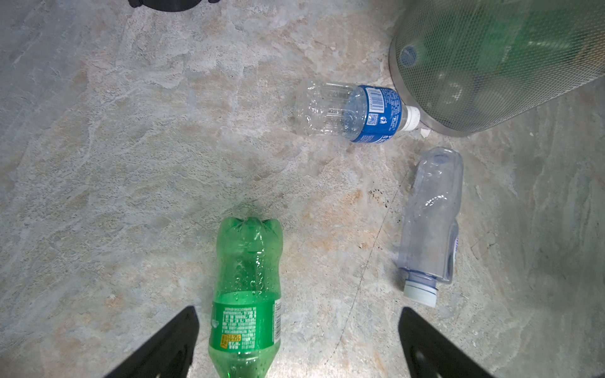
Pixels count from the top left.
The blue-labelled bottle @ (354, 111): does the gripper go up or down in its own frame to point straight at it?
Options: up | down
up
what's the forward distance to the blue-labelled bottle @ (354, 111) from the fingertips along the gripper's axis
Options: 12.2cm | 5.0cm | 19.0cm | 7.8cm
19.0cm
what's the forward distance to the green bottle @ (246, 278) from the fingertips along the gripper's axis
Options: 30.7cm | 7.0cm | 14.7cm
7.0cm
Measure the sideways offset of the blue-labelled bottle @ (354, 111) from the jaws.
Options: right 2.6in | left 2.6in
right 2.6in
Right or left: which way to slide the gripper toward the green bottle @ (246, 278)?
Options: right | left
left
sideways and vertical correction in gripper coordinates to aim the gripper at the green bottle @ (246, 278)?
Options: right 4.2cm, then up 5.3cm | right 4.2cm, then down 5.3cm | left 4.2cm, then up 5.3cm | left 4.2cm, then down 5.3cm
left 4.2cm, then down 5.3cm
